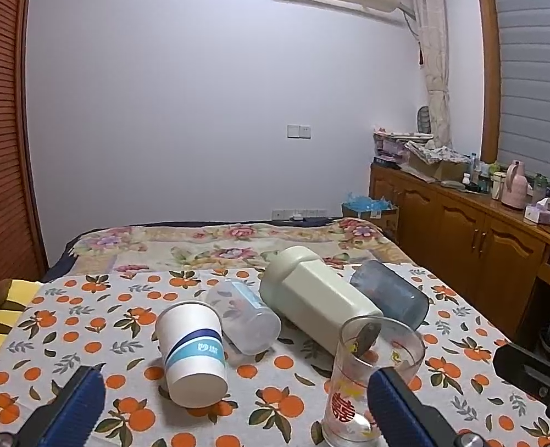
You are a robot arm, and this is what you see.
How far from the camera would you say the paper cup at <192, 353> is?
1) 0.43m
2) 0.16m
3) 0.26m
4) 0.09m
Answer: 3) 0.26m
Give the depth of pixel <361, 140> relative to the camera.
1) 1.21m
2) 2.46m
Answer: 2) 2.46m
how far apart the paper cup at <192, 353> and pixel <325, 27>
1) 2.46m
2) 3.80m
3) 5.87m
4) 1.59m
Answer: 1) 2.46m
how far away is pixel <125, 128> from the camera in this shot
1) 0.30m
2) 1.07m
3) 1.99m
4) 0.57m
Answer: 3) 1.99m
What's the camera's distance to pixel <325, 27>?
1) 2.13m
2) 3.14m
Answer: 1) 2.13m
